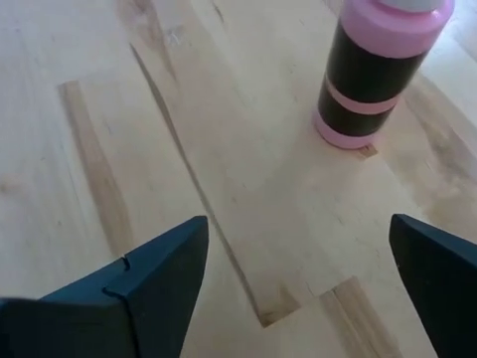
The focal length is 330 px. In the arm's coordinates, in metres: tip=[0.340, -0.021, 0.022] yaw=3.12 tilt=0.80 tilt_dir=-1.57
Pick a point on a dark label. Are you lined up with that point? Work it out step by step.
Dark label: pixel (368, 76)
Where the gripper would land if lowered straight down: (301, 253)
Offset right in the picture ≈ 0.022 m
Offset up in the picture ≈ 0.050 m
Picture right, in the arm's axes = (cos(yaw), sin(yaw)) = (cos(3.12), sin(3.12)) = (-1.000, 0.022)
Picture up, in the arm's axes = (-sin(yaw), cos(yaw)) = (-0.022, -1.000)
Move = offset right * picture right + offset up * picture up = 0.022 * (-1.000, 0.022) + 0.050 * (-0.022, -1.000) = (-0.023, -0.050) m
New position = tip + move = (0.340, -0.021) + (-0.023, -0.050) = (0.317, -0.071) m
Length of the move = sqrt((-0.023)^2 + (-0.050)^2) = 0.055 m
Lined up (within 0.02 m)? 0.055 >= 0.02, so no
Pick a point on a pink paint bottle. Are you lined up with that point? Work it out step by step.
Pink paint bottle: pixel (390, 29)
Where the gripper would land if lowered straight down: (301, 253)
Offset right in the picture ≈ 0.024 m
Offset up in the picture ≈ 0.051 m
Picture right, in the arm's axes = (cos(yaw), sin(yaw)) = (cos(3.12), sin(3.12)) = (-1.000, 0.022)
Picture up, in the arm's axes = (-sin(yaw), cos(yaw)) = (-0.022, -1.000)
Move = offset right * picture right + offset up * picture up = 0.024 * (-1.000, 0.022) + 0.051 * (-0.022, -1.000) = (-0.025, -0.050) m
New position = tip + move = (0.340, -0.021) + (-0.025, -0.050) = (0.315, -0.071) m
Length of the move = sqrt((-0.025)^2 + (-0.050)^2) = 0.056 m
Lined up (within 0.02 m)? 0.056 >= 0.02, so no
